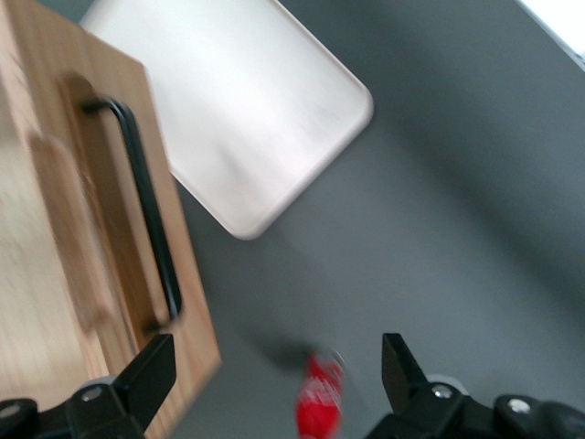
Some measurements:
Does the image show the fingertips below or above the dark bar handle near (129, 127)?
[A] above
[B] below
B
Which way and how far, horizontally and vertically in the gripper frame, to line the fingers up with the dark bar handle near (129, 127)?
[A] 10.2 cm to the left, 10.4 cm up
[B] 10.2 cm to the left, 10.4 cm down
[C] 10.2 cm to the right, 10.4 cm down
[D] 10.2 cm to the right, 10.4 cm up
A
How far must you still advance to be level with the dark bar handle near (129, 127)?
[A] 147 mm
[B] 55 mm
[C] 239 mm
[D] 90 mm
D
